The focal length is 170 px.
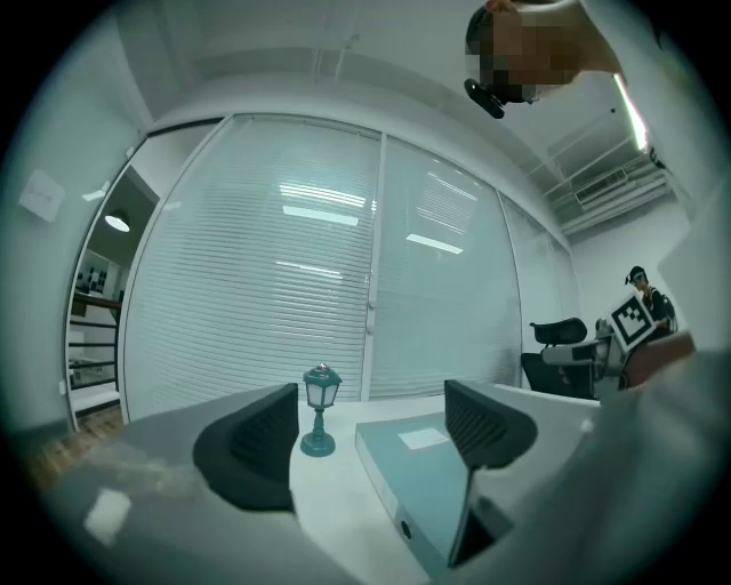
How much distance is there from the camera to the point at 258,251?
1.896 ft

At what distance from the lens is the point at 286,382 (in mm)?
524

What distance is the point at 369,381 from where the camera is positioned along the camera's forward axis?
0.59 meters

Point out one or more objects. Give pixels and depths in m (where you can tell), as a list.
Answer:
- lantern [319, 409]: 0.293 m
- folder [418, 480]

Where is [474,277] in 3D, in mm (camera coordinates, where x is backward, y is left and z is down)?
(-855, -580, -99)

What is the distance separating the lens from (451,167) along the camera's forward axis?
1014 mm

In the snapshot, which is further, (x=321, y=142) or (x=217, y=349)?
(x=321, y=142)

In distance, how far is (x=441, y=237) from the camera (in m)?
0.83

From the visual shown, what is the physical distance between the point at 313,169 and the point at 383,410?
3.467ft

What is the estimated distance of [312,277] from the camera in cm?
62.1

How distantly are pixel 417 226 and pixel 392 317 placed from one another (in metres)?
0.47

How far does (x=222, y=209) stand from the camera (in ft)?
1.82

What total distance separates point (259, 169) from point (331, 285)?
67.8 cm

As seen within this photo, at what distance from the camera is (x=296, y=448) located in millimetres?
269

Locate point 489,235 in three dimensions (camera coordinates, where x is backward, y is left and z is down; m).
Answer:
(-0.971, -0.799, -0.392)

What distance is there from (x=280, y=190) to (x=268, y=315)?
0.55 m

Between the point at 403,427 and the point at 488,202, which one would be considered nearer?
the point at 403,427

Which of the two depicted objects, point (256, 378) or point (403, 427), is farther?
point (256, 378)
